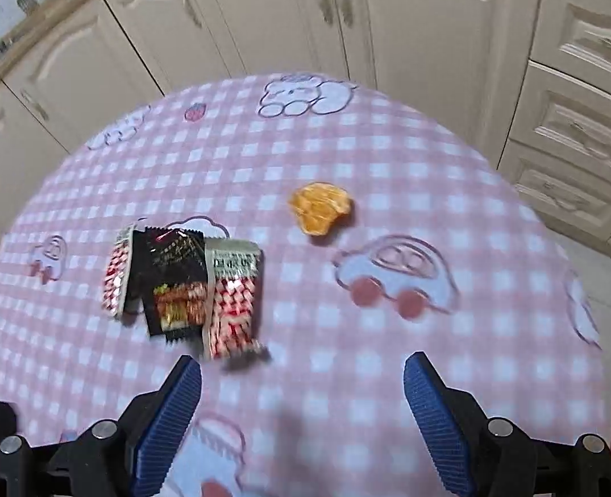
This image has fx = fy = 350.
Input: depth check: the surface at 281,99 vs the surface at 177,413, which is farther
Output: The surface at 281,99.
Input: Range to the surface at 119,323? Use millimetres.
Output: 213 millimeters.
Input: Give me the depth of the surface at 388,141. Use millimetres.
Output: 230 millimeters.
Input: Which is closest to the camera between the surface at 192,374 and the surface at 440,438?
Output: The surface at 440,438.
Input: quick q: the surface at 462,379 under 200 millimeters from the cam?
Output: Yep.
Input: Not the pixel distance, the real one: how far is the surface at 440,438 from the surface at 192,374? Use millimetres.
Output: 79 millimeters.
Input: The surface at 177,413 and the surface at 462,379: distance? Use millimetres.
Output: 134 millimeters.
